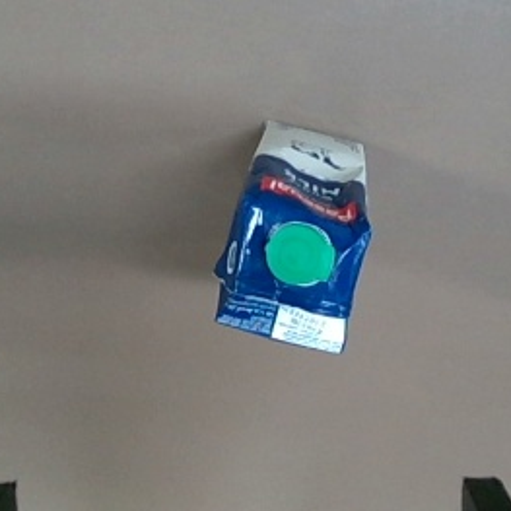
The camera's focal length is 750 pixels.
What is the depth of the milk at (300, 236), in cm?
39.2
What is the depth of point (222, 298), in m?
0.394
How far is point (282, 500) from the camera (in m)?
0.652
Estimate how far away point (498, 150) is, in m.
0.567
